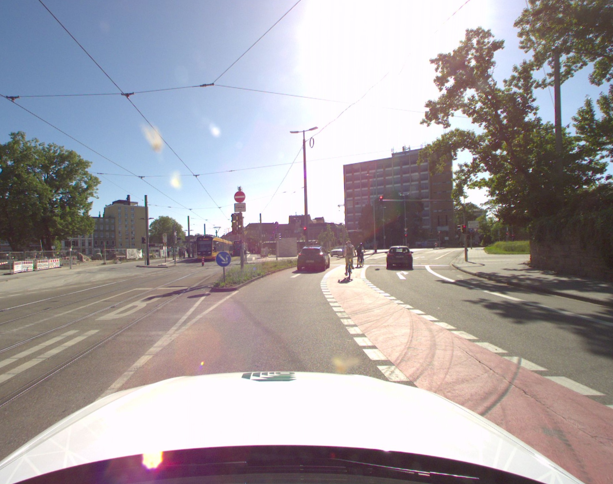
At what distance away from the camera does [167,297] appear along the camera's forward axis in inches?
391

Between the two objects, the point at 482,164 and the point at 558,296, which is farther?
the point at 482,164

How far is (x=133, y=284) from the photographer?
1418 centimetres

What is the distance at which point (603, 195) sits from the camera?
14904mm

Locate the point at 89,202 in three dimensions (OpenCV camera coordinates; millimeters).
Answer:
(-41135, -7284, 56105)

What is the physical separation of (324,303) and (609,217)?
11.1 meters

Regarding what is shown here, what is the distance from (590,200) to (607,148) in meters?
8.64

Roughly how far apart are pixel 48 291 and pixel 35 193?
46.8 metres

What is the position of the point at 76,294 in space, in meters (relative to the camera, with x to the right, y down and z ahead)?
(-8.48, 1.92, 10.79)

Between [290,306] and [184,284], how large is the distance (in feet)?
24.0

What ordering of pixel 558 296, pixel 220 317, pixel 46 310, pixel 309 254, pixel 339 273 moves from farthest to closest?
1. pixel 309 254
2. pixel 339 273
3. pixel 558 296
4. pixel 46 310
5. pixel 220 317

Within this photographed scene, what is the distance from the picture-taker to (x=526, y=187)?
69.9ft

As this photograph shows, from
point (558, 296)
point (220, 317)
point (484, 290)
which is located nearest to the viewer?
point (220, 317)

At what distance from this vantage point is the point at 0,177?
4423 centimetres

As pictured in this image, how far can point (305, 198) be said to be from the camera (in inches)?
1186

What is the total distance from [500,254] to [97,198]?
64570mm

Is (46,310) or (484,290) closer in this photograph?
(46,310)

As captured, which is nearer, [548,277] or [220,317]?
[220,317]

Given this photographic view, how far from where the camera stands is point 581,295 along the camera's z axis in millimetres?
10456

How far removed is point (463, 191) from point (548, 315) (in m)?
17.6

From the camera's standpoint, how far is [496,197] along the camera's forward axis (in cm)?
2684

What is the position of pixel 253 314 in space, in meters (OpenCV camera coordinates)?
(-1.30, 1.69, 7.43)

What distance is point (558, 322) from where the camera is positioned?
7205 millimetres
